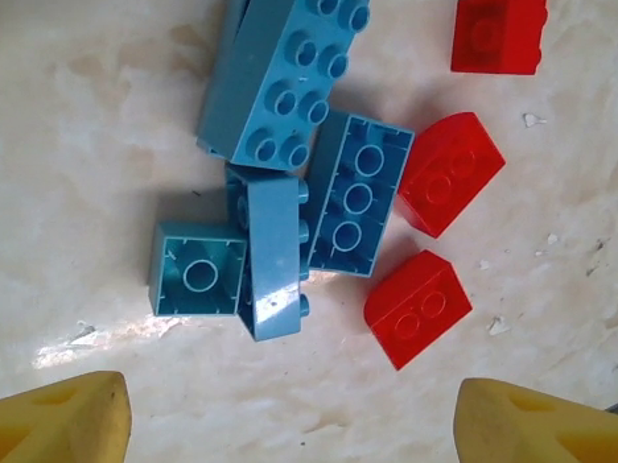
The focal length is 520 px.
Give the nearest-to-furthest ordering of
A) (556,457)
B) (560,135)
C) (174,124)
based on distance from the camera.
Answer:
(556,457) → (174,124) → (560,135)

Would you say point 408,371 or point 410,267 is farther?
point 408,371

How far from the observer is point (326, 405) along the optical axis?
0.874ft

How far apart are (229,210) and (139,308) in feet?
0.178

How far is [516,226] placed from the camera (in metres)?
0.282

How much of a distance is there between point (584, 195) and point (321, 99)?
19.9 centimetres

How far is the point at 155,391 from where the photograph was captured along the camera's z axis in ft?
0.739

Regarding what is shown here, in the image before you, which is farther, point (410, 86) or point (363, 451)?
point (363, 451)

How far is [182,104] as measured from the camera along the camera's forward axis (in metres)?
0.193

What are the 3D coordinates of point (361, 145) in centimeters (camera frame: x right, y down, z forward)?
(2.0, -3.4, 20.4)

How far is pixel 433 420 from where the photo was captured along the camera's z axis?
0.989 ft

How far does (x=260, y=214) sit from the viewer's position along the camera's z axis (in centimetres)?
18.5

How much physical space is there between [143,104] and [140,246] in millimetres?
55

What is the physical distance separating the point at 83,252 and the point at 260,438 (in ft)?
0.418

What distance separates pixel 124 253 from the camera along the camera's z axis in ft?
0.661

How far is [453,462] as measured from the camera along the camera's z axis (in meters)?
0.320

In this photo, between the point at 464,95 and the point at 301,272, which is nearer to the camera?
the point at 301,272

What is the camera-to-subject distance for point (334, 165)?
0.655 ft

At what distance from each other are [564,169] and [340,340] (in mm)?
153

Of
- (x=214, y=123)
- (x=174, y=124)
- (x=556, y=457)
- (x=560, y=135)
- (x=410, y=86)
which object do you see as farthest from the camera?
(x=560, y=135)

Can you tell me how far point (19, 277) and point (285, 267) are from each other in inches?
3.90

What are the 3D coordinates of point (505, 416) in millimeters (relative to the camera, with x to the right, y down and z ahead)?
(28, 27, 77)

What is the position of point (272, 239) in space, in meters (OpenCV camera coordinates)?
(-0.013, 0.003, 0.190)
